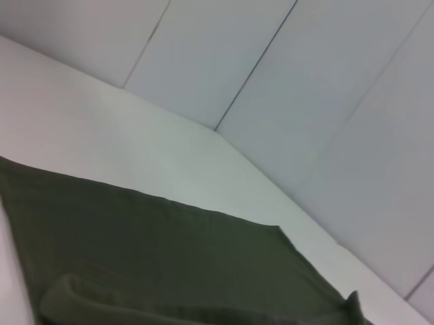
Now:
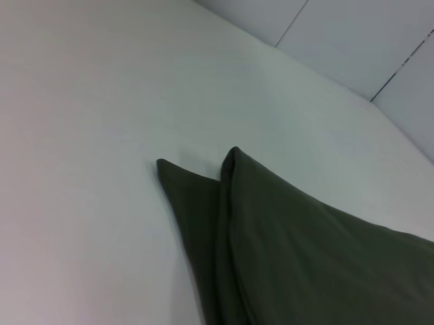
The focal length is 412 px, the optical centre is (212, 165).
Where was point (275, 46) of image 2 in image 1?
[122, 87]
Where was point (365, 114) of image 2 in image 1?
[207, 140]
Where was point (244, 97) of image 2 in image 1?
[88, 131]
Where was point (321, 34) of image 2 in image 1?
[160, 76]
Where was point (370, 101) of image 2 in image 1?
[214, 130]
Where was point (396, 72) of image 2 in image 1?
[229, 105]
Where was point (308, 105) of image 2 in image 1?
[152, 135]
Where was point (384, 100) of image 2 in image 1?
[223, 129]
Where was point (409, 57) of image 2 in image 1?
[238, 91]
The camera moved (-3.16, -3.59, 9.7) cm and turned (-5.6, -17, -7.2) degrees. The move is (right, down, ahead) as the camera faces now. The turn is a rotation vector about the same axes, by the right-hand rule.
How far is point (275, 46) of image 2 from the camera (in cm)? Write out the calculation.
In image 1: (122, 87)
Lens distortion: small
Without the rotation = (122, 87) rotated by (5.6, 17, 7.2) degrees = (258, 43)
Parallax in x = 258 - 275 = -17 px
Pixels from centre = 258 - 212 = 46 px
Depth = (focal length · move right - pixels from centre · move ahead) / parallax = (412 · (-3.16) - 46 · 9.7) / (-17) = (-1301.92 - 446.2) / (-17) = -1748.12 / (-17) = 102.8 cm
